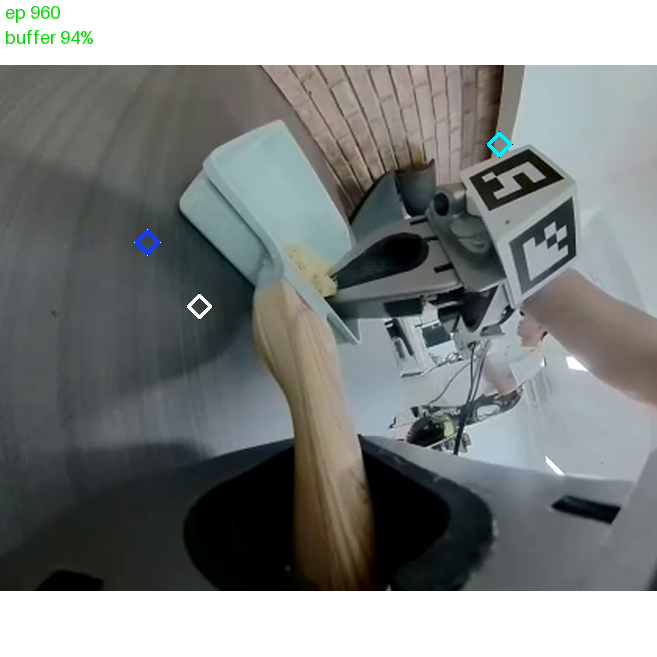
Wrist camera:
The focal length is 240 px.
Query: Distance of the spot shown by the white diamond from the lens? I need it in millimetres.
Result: 101
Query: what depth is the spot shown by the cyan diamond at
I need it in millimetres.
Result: 654
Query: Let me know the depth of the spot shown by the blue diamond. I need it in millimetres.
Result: 82
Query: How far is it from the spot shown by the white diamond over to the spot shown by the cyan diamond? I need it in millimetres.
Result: 1157
